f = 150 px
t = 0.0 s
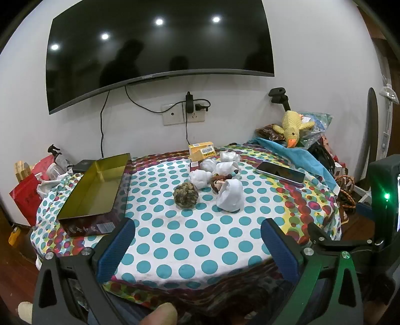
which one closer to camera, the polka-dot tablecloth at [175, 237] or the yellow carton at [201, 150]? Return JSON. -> {"value": "polka-dot tablecloth"}
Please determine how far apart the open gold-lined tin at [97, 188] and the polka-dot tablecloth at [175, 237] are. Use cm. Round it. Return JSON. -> {"value_cm": 33}
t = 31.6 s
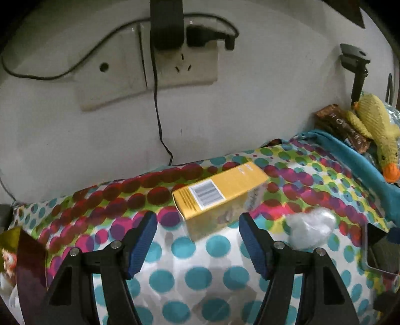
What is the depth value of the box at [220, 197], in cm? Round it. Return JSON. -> {"value_cm": 12}
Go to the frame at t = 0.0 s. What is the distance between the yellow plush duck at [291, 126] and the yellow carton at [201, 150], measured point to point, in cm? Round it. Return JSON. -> {"value_cm": 36}
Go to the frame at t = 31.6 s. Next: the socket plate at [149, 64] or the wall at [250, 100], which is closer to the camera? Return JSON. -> {"value": "socket plate"}
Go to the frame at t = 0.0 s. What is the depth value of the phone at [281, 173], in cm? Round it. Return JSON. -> {"value_cm": 40}
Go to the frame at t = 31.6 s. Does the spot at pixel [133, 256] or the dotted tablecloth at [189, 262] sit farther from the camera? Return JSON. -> {"value": "dotted tablecloth at [189, 262]"}
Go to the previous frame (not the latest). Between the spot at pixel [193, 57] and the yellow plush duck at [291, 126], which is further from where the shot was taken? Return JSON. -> {"value": "yellow plush duck at [291, 126]"}
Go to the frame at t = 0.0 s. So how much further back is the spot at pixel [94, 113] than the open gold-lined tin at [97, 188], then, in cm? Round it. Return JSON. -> {"value_cm": 11}
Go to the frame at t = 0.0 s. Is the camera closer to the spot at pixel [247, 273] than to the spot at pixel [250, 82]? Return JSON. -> {"value": true}
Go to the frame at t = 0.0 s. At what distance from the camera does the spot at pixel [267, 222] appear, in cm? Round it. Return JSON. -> {"value_cm": 10}
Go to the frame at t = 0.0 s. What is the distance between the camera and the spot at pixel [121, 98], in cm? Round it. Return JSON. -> {"value_cm": 52}
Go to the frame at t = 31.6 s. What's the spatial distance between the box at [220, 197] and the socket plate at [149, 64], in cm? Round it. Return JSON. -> {"value_cm": 15}
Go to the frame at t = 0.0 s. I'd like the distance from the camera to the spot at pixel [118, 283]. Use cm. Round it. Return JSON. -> {"value_cm": 18}
